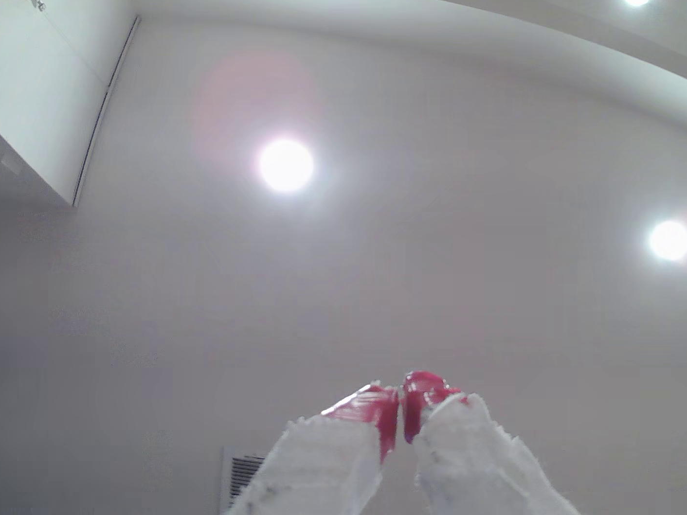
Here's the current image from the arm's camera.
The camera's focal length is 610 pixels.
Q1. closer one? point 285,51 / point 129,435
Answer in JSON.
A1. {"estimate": "point 129,435"}

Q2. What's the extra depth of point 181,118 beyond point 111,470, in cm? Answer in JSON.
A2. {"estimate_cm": 14.0}

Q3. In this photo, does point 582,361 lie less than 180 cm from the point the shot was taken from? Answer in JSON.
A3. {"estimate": true}

